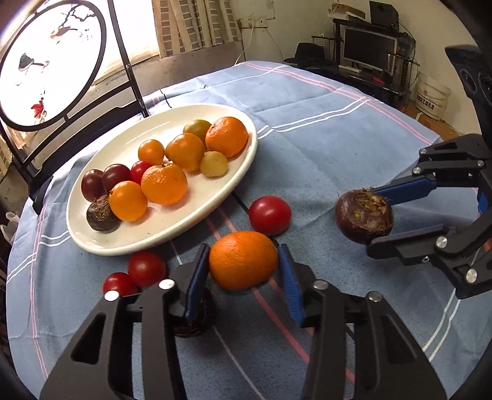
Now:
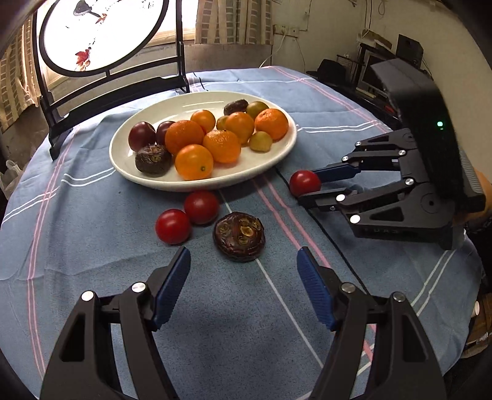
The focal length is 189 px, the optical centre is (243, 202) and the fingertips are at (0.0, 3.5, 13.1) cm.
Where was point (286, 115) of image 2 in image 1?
[244, 120]
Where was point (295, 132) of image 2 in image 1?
[255, 141]
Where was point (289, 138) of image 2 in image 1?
[247, 151]
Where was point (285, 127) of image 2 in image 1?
[243, 136]
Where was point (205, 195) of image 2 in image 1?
[146, 256]
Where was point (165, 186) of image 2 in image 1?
[104, 254]
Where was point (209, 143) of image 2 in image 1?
[145, 186]
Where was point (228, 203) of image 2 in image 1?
[179, 256]
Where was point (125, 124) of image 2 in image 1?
[82, 172]
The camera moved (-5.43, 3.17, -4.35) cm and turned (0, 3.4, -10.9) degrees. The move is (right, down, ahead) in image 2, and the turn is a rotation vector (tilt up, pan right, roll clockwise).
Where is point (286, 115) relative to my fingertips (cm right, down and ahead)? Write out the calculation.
In image 1: (244, 120)
Lens distortion: too large to triangulate
Depth ~ 25.3 cm
Right of the camera ~ 6.4 cm
Down from the camera ~ -12.8 cm
From the fingertips = (right, down, depth) - fingertips = (6.4, -12.8, 25.3) - (0.0, 3.5, 13.1) = (6.4, -16.3, 12.2) cm
Would the fingertips close on that exact spot? no
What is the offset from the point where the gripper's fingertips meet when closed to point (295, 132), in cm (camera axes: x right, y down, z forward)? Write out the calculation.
In image 1: (255, 141)
Lens distortion: too large to triangulate
Depth ~ 21.6 cm
Right of the camera ~ 6.5 cm
Down from the camera ~ -8.6 cm
From the fingertips = (right, down, depth) - fingertips = (6.5, -8.6, 21.6) - (0.0, 3.5, 13.1) = (6.5, -12.1, 8.5) cm
Would the fingertips close on that exact spot? no
